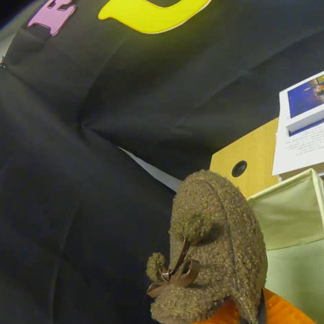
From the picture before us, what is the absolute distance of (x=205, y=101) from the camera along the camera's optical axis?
0.710 metres

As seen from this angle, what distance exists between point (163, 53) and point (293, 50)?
372 millimetres

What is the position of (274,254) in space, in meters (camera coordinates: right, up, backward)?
(0.182, -0.180, -0.313)

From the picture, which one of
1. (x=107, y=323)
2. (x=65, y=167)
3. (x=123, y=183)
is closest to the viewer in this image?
(x=107, y=323)

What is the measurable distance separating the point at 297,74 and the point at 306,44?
0.116 m

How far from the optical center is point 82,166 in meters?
0.842

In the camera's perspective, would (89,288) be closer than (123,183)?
Yes

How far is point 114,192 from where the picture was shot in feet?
2.867

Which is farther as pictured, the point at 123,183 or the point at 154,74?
the point at 123,183

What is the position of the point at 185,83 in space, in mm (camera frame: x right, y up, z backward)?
(53, 284, -687)

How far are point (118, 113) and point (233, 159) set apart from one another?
473mm

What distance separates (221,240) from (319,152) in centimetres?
28.4

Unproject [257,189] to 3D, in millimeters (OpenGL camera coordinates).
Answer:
(224, -72, -497)

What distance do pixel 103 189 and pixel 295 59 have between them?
807mm

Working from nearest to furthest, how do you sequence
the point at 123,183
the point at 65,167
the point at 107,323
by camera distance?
1. the point at 107,323
2. the point at 65,167
3. the point at 123,183

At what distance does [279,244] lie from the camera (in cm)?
30.4

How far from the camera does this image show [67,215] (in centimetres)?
73.3

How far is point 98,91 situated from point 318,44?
72.2 centimetres

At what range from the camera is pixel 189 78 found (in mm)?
668

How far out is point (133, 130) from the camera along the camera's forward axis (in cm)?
88.7

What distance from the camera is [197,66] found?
631 millimetres

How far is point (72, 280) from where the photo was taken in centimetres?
62.1

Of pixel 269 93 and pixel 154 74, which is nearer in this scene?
pixel 269 93
